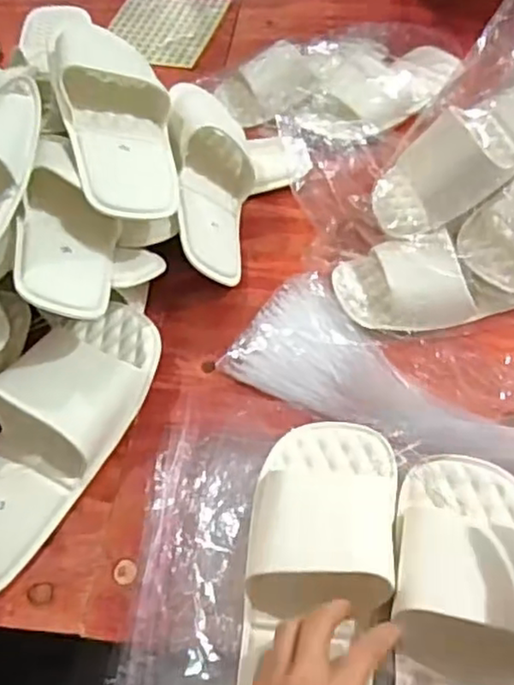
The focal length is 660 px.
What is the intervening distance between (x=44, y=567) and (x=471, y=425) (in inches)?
14.64

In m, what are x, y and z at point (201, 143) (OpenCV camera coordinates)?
(-0.059, -0.214, 0.710)

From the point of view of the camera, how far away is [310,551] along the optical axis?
0.475 m

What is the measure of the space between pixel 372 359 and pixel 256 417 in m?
0.122

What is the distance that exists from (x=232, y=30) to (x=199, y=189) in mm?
390

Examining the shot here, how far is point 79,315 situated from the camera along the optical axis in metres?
0.547

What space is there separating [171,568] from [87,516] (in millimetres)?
91

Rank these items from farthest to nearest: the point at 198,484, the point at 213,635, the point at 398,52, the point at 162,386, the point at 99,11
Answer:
1. the point at 99,11
2. the point at 398,52
3. the point at 162,386
4. the point at 198,484
5. the point at 213,635

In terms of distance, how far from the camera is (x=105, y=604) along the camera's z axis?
509mm

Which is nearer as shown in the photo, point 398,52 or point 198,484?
point 198,484

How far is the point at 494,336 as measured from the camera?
0.613 m

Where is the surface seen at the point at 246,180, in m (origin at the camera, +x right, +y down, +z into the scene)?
(-0.011, -0.173, 0.706)

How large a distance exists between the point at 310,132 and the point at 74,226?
258mm

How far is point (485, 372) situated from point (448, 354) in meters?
0.036

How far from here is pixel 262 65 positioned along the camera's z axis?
2.638 ft

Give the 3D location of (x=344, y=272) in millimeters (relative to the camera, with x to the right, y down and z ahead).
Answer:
(86, -69, 644)

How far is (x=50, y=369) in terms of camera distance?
56.3cm

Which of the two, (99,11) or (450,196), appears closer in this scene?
(450,196)

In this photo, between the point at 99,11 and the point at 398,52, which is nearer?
the point at 398,52

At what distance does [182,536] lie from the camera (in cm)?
52.2

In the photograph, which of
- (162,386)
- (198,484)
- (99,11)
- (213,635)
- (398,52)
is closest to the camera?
(213,635)

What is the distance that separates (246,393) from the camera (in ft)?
1.953

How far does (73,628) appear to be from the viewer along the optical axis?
0.500 m
